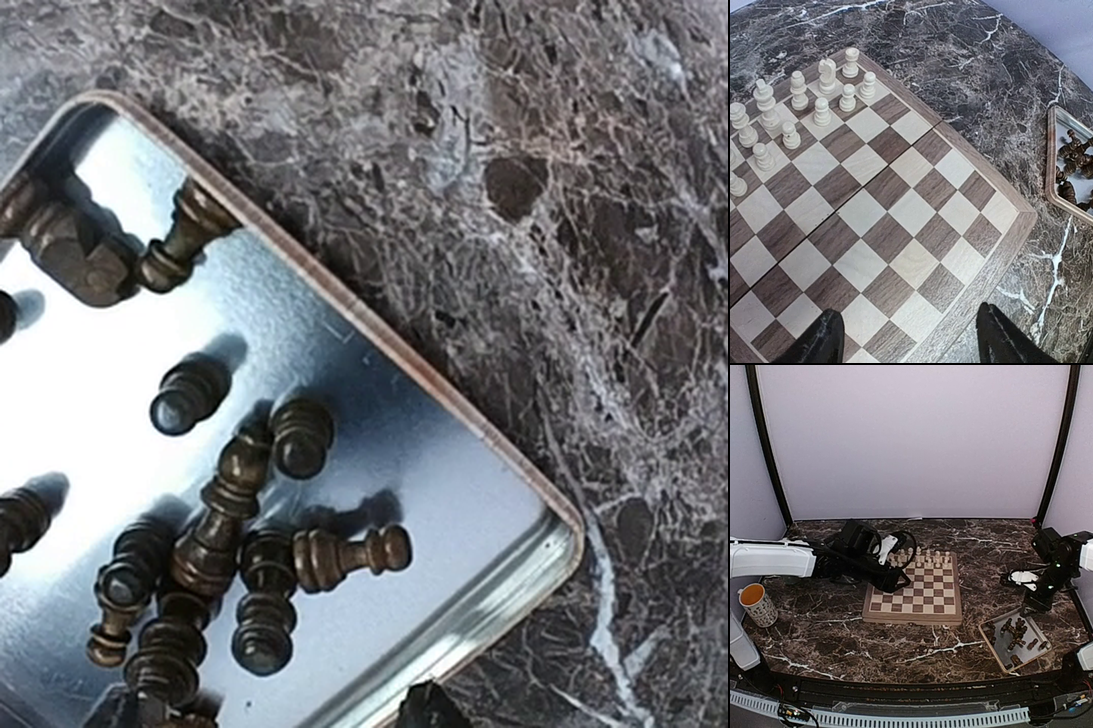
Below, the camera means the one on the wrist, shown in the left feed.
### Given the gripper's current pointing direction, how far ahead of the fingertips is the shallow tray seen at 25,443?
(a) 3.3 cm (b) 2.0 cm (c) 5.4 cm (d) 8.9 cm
d

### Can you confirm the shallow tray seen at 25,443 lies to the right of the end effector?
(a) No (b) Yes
a

